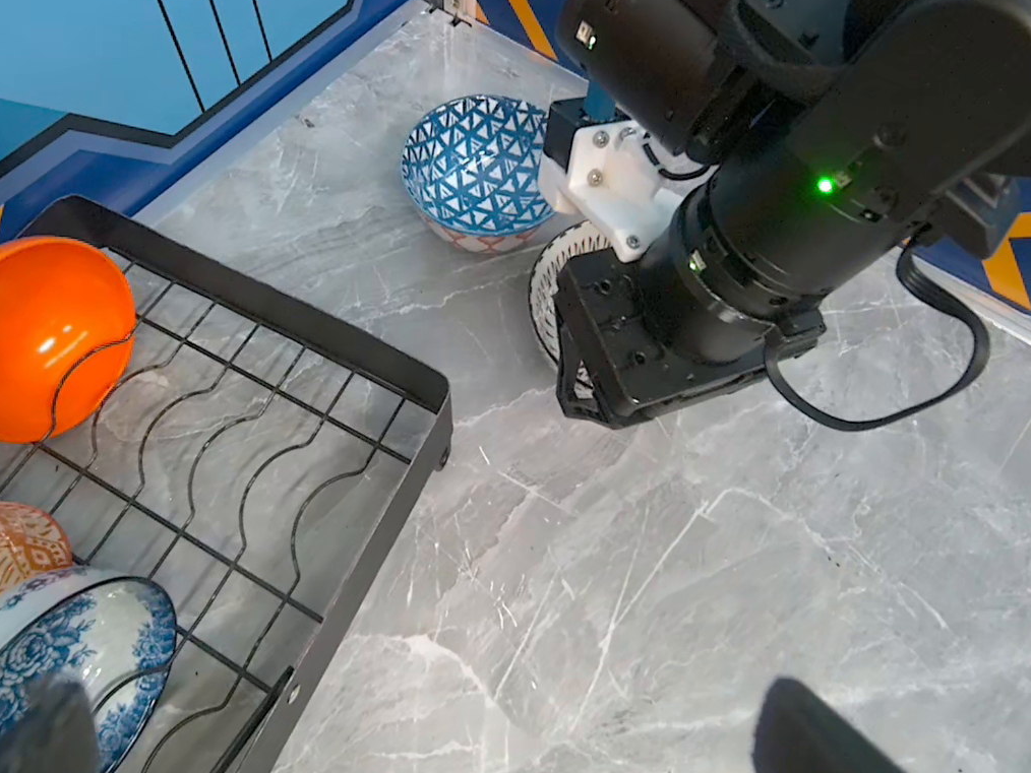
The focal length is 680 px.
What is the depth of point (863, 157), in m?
0.160
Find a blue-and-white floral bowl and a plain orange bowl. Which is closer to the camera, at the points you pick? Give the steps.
Blue-and-white floral bowl: pixel (83, 624), depth ≈ 30.0 cm
Plain orange bowl: pixel (37, 310), depth ≈ 39.6 cm
Compare the depths: 30.0 < 39.6
Answer: blue-and-white floral bowl
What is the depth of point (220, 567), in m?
0.365
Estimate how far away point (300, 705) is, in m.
0.314
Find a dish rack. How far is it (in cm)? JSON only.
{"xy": [240, 479], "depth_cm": 38.9}
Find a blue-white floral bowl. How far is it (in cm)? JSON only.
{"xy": [470, 162], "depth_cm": 50.1}
